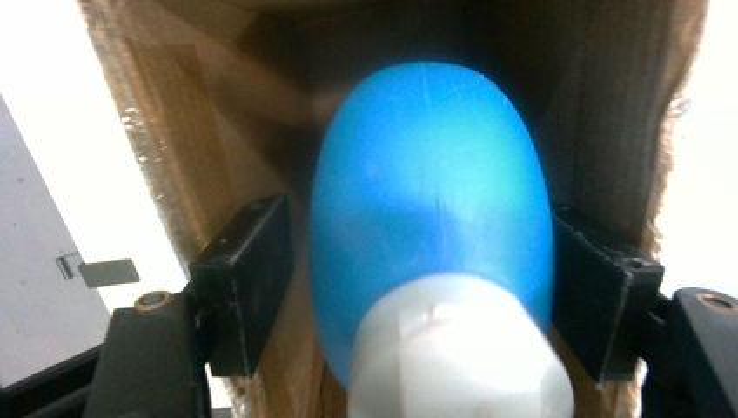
- closest to lens, point [489, 199] or the white cap at [456, 354]: the white cap at [456, 354]
- depth at the blue bottle at [434, 199]: 6 cm
- distance from the white cap at [456, 354] to the blue bottle at [434, 199]: 3 cm
- larger camera distance point [519, 262] or point [301, 335]: point [301, 335]
